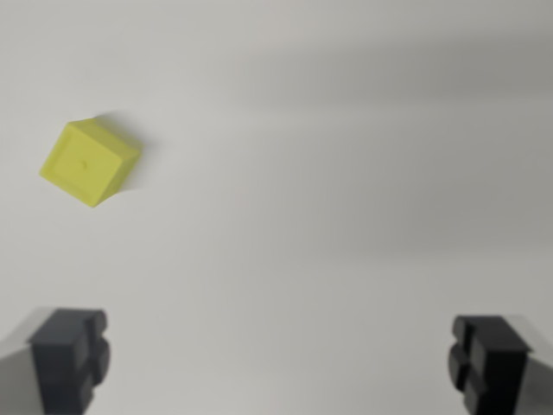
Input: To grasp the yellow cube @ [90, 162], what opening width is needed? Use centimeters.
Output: About 7.3 centimeters.
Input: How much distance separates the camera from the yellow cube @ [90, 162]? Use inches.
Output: About 15.0 inches.
